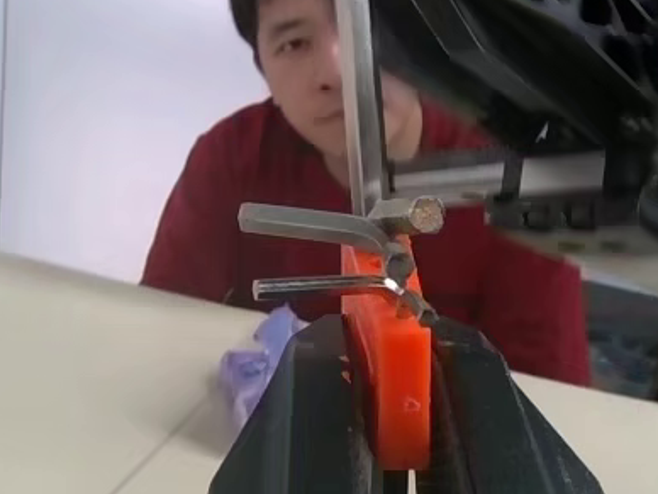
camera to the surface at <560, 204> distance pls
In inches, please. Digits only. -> 5.0
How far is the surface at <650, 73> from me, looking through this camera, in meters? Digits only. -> 0.120
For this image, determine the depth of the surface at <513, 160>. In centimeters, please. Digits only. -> 13.3
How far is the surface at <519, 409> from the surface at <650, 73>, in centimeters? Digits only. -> 7.6
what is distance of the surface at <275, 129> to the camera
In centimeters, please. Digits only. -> 76.5
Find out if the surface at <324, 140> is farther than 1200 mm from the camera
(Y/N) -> N.
